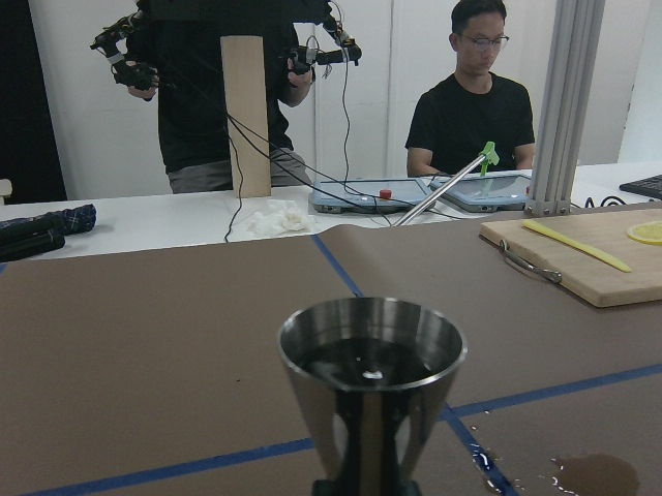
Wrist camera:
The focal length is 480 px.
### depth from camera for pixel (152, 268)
0.597 m, roughly.

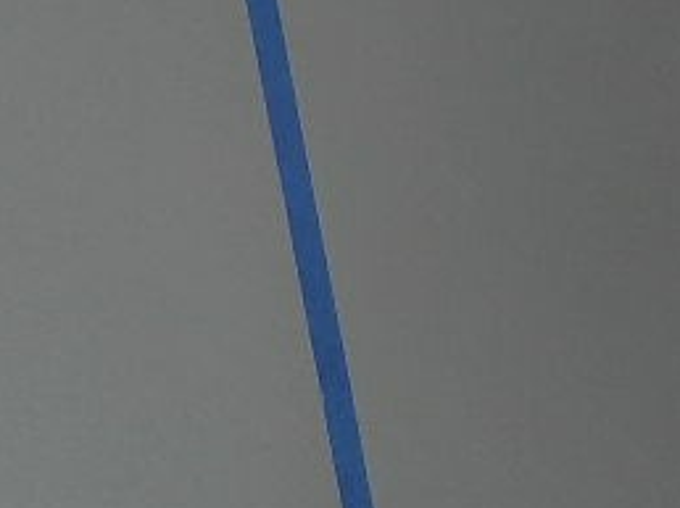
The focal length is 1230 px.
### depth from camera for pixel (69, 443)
0.399 m, roughly.

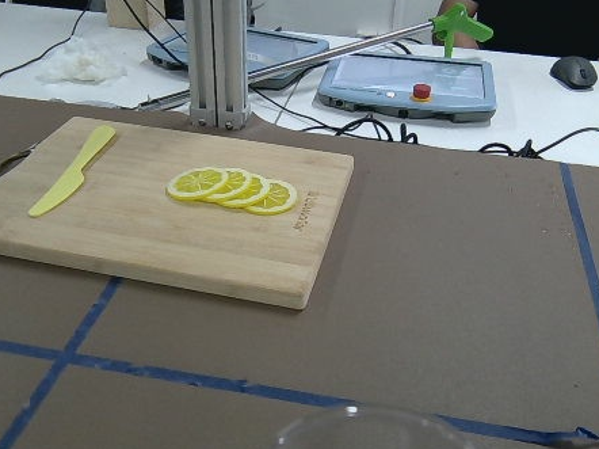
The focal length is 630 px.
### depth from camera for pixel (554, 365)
0.455 m, roughly.

